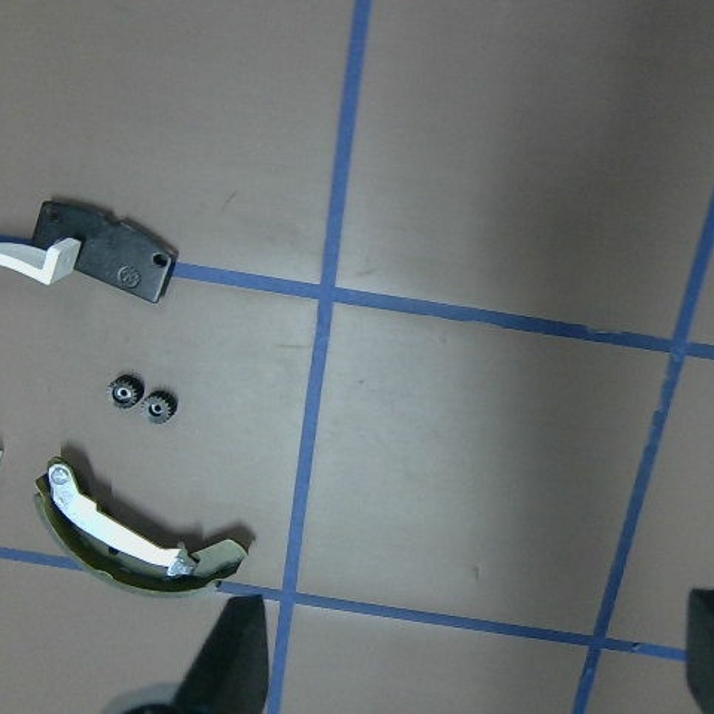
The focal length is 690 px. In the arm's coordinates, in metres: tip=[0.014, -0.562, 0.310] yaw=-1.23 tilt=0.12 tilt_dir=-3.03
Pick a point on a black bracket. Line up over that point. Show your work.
Black bracket: pixel (128, 259)
Spot straight below the gripper: (452, 336)
Error right in the picture: about -0.212 m
Error up in the picture: about 0.058 m
Picture right, in the arm's axes = (cos(yaw), sin(yaw)) = (cos(-1.23), sin(-1.23)) = (0.334, -0.942)
Picture up, in the arm's axes = (-sin(yaw), cos(yaw)) = (0.942, 0.334)
Move = error right * picture right + error up * picture up = -0.212 * (0.334, -0.942) + 0.058 * (0.942, 0.334) = (-0.016, 0.219) m
Target = tip + move = (0.014, -0.562) + (-0.016, 0.219) = (-0.002, -0.343) m
Length of the move = sqrt((-0.016)^2 + 0.219^2) = 0.220 m
Lined up already (within 0.02 m)? 0.220 >= 0.02, so no
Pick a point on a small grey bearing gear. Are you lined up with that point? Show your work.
Small grey bearing gear: pixel (125, 390)
Spot straight below the gripper: (452, 336)
Error right in the picture: about -0.228 m
Error up in the picture: about -0.032 m
Picture right, in the arm's axes = (cos(yaw), sin(yaw)) = (cos(-1.23), sin(-1.23)) = (0.334, -0.942)
Picture up, in the arm's axes = (-sin(yaw), cos(yaw)) = (0.942, 0.334)
Move = error right * picture right + error up * picture up = -0.228 * (0.334, -0.942) + (-0.032) * (0.942, 0.334) = (-0.106, 0.204) m
Target = tip + move = (0.014, -0.562) + (-0.106, 0.204) = (-0.092, -0.358) m
Length of the move = sqrt((-0.106)^2 + 0.204^2) = 0.230 m
Lined up (within 0.02 m)? 0.230 >= 0.02, so no
